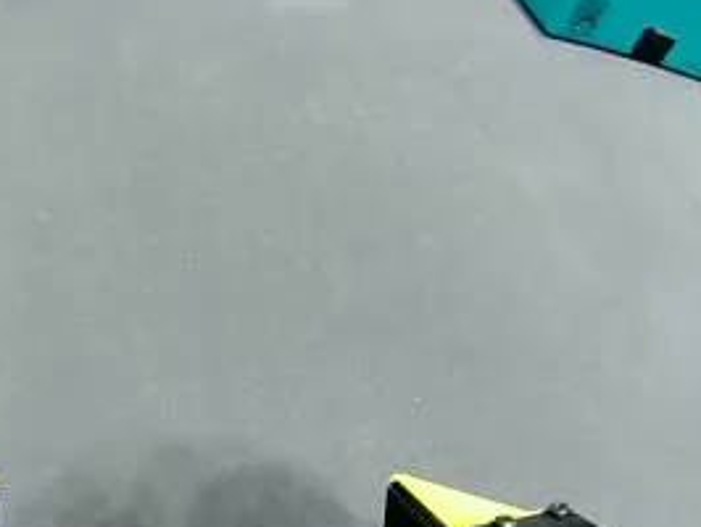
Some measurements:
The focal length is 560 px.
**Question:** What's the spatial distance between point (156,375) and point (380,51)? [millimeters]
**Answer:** Approximately 300 mm.

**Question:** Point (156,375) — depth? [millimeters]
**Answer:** Approximately 240 mm.

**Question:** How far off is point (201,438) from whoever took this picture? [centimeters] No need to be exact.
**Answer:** Approximately 23 cm.

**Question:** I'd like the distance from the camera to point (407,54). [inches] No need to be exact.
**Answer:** Approximately 17 in.

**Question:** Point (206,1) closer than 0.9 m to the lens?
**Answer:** Yep.

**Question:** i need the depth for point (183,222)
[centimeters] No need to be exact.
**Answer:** Approximately 29 cm.

